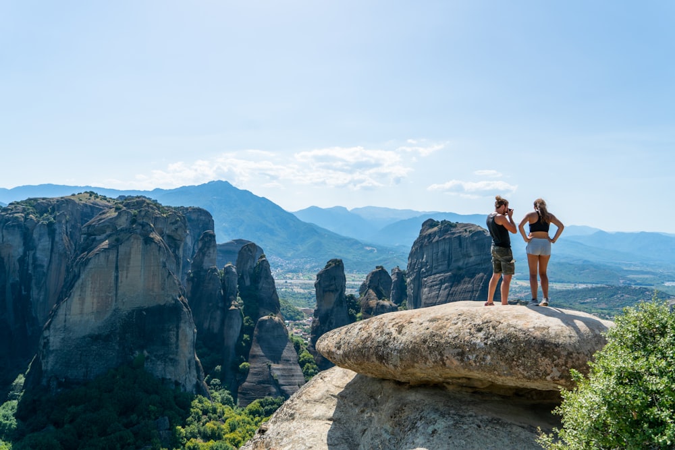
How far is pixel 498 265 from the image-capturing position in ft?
35.7

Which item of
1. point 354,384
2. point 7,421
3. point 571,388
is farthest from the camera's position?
point 7,421

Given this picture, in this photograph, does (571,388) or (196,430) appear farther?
(196,430)

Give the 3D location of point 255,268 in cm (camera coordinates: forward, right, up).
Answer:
(7119, -1356, -714)

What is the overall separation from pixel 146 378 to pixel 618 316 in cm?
4294

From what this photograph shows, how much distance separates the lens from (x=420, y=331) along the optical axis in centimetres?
932

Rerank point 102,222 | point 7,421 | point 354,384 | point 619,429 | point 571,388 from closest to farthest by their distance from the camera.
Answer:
point 619,429, point 571,388, point 354,384, point 7,421, point 102,222

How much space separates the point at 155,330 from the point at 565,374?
141 feet

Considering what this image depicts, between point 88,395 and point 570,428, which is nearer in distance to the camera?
point 570,428

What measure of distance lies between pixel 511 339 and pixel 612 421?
204cm

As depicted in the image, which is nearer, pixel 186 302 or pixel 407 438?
pixel 407 438

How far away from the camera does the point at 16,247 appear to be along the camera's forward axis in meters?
57.2

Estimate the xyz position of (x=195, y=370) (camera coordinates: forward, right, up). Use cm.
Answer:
(4638, -1530, -1563)

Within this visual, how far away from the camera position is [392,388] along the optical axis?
10.6 meters

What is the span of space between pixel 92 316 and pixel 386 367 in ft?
130

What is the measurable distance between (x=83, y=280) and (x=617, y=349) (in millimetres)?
44427

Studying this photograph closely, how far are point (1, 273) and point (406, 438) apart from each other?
65.3 metres

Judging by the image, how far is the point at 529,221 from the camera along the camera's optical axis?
32.8ft

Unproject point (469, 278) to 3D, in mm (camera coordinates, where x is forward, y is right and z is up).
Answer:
(70688, 21664, -8754)

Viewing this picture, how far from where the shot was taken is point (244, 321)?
206 ft

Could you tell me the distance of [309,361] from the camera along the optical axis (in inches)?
2370

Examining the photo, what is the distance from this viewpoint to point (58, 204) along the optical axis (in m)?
67.0

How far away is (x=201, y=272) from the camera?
2549 inches
